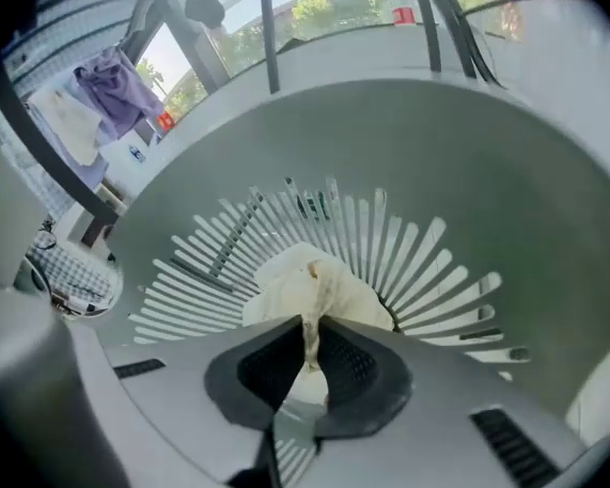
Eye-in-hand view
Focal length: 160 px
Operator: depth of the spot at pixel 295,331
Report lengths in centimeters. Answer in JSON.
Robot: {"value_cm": 9.4}
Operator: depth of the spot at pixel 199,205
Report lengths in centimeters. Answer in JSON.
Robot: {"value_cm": 15.9}
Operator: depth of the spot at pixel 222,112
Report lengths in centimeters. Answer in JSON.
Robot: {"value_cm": 39.9}
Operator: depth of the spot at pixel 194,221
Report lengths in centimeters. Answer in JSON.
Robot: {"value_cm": 17.2}
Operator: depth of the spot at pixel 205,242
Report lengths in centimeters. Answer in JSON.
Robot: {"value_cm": 20.0}
